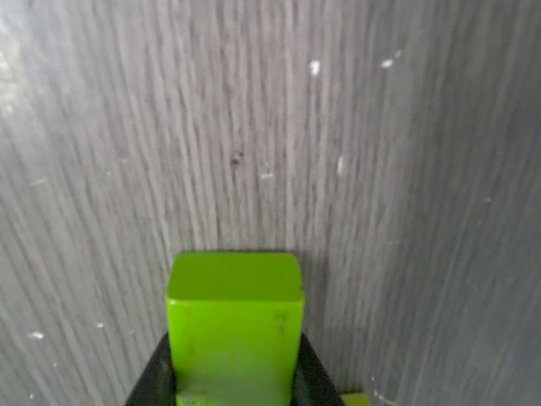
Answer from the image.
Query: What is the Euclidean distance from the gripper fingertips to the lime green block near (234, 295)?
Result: around 1.3 inches
